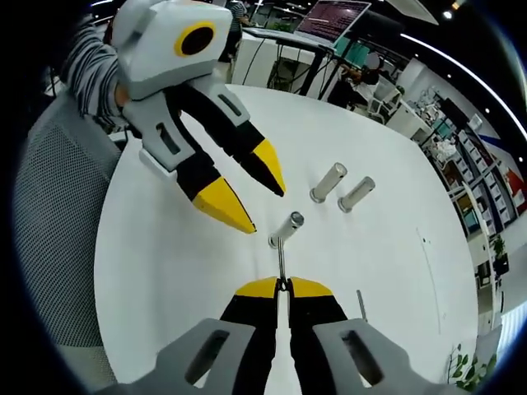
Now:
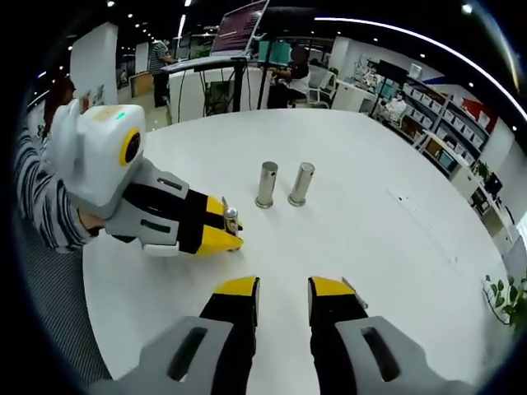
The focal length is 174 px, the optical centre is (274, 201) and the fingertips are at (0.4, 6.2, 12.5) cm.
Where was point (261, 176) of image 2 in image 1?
[327, 173]
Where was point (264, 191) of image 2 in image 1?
[323, 187]
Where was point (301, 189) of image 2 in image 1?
[354, 199]
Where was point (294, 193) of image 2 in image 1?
[346, 199]
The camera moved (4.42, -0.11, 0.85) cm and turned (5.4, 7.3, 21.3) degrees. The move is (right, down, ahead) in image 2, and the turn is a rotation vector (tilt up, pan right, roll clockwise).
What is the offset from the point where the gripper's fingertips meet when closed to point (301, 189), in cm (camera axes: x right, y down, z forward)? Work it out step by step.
Match in image 1: (354, 199)
Lens distortion: too large to triangulate
Depth ≈ 23.6 cm
Right of the camera = (x − centre x) × depth ÷ focal length = (301 − 274) × 23.6 ÷ 174 = 3.7 cm
Down from the camera = (y − centre y) × depth ÷ focal length = (189 − 201) × 23.6 ÷ 174 = -1.6 cm
Offset = (right, down, depth) − fingertips = (3.7, -1.6, 23.6) − (0.4, 6.2, 12.5) = (3.3, -7.8, 11.1) cm
If I closed now, would that point be between the fingertips? no
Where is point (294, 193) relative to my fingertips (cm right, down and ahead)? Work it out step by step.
Match in image 1: (346, 199)
Lens distortion: too large to triangulate
Depth ≈ 24.7 cm
Right of the camera = (x − centre x) × depth ÷ focal length = (294 − 274) × 24.7 ÷ 174 = 2.8 cm
Down from the camera = (y − centre y) × depth ÷ focal length = (193 − 201) × 24.7 ÷ 174 = -1.1 cm
Offset = (right, down, depth) − fingertips = (2.8, -1.1, 24.7) − (0.4, 6.2, 12.5) = (2.4, -7.3, 12.2) cm
If I closed now, would that point be between the fingertips? no
